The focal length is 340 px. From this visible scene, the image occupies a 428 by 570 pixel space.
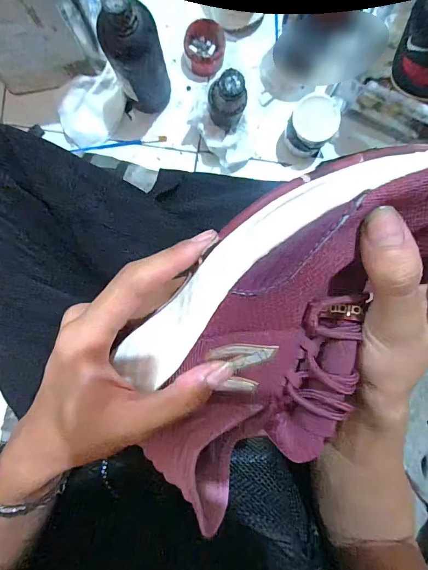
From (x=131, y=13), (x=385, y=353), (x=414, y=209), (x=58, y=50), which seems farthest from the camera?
(x=58, y=50)

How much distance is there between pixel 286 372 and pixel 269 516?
18.3cm

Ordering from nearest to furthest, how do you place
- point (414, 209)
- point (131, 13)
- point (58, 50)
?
point (414, 209)
point (131, 13)
point (58, 50)

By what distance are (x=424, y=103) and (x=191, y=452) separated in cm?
48.2

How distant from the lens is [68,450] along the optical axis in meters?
0.18

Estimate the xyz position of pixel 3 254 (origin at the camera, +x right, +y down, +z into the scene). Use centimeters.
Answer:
(-21.8, -3.2, 35.1)

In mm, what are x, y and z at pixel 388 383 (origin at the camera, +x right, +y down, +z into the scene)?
(93, 53, 182)

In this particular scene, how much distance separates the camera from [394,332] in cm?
15.8

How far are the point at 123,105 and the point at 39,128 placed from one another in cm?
13.2

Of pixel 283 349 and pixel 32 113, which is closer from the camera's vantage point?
pixel 283 349

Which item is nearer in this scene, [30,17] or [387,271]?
[387,271]

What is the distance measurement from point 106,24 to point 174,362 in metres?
0.37

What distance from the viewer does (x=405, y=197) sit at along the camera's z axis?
0.13 metres

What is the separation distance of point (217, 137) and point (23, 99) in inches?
13.56

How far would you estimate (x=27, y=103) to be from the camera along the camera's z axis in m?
0.57

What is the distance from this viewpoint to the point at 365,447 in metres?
0.23

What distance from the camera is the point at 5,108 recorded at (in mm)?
554

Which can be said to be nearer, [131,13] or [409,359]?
[409,359]

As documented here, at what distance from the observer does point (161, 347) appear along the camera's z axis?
19.7cm

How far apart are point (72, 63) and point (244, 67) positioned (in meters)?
0.25

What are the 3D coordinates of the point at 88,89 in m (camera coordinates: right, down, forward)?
(-0.182, -0.283, 0.492)

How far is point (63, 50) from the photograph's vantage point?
444 mm

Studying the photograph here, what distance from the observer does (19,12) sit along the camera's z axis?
37.4 cm
